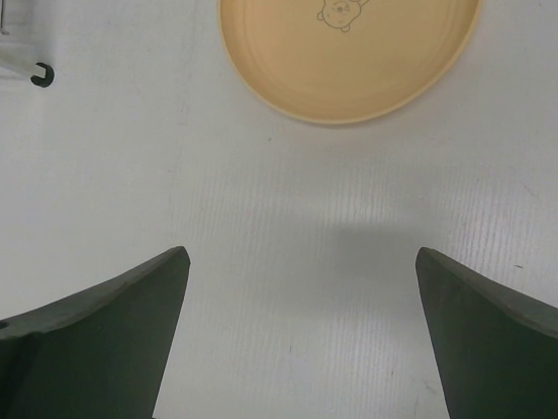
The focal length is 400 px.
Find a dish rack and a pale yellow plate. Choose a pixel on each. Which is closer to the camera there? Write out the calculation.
Dish rack: at (39, 72), depth ≈ 37.8 cm
Pale yellow plate: at (336, 46), depth ≈ 31.4 cm
Compare the depths: 31.4 < 37.8
Closer: pale yellow plate
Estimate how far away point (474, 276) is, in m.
0.113
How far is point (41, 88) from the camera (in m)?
0.393
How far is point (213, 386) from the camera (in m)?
0.339
